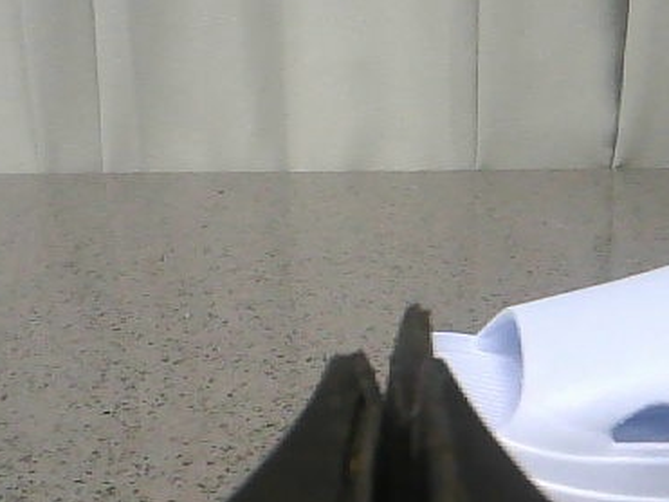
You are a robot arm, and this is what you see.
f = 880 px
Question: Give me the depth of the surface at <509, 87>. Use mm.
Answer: 733 mm

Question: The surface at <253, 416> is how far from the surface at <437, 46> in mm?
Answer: 451 mm

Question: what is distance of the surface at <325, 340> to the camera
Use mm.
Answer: 428 mm

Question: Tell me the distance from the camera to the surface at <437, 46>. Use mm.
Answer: 725 mm

